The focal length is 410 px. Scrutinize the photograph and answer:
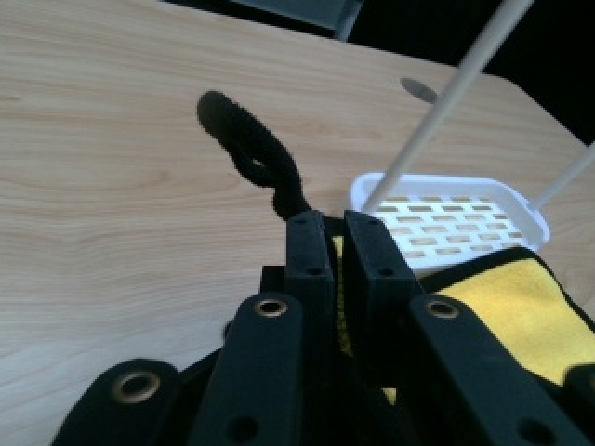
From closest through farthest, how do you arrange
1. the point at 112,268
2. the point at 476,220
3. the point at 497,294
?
1. the point at 112,268
2. the point at 497,294
3. the point at 476,220

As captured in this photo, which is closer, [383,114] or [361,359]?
[361,359]

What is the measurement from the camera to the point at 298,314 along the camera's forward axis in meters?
0.068

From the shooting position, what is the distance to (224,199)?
9.10 inches

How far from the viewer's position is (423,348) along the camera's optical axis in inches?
2.55

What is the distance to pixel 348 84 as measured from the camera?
1.309 feet

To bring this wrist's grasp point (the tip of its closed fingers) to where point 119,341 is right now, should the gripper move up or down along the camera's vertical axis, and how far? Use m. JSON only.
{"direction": "down", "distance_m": 0.039}

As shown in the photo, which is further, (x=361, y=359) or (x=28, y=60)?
(x=28, y=60)

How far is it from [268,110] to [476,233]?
0.177 metres

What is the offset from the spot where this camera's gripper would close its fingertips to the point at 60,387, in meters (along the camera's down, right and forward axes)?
(0.051, -0.092, 0.027)

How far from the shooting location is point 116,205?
0.202 metres

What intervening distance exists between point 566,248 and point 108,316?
13.58 inches

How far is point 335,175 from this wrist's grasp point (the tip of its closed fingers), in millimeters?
179

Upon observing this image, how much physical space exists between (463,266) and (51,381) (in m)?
0.216

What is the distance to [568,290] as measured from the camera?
0.294 metres

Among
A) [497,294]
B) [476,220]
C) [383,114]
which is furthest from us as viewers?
[383,114]

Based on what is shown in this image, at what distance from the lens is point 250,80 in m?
0.336

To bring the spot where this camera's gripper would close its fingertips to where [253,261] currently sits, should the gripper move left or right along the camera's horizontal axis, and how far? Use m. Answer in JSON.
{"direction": "left", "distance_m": 0.031}

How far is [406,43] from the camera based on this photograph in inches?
89.57

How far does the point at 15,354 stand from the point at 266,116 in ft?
0.733

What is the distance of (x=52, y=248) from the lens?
0.174 m

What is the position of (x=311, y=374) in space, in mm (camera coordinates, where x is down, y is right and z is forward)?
(30, 3, 80)

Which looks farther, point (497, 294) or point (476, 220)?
point (476, 220)

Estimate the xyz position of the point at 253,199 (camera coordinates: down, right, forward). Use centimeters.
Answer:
(-1.4, -2.6, 24.0)

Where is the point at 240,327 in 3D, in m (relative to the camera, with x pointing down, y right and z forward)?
(0.017, -0.009, 0.064)

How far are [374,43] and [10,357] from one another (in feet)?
7.915

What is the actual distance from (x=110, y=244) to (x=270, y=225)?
0.085 metres
